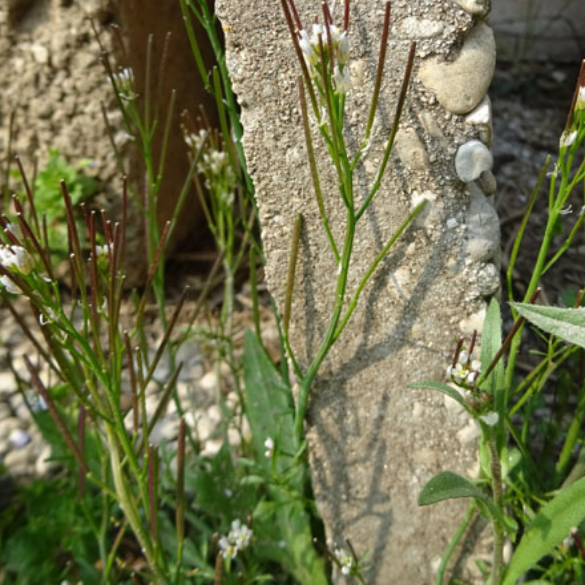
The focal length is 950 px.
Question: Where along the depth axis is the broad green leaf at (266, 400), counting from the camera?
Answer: The broad green leaf at (266, 400) appears at a camera distance of 30.9 cm.

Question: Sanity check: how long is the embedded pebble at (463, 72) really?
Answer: The real-world length of the embedded pebble at (463, 72) comes to approximately 2.3 cm.

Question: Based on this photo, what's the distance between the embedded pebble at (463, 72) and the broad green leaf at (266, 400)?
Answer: From the embedded pebble at (463, 72) to the broad green leaf at (266, 400) it is 13.1 cm.

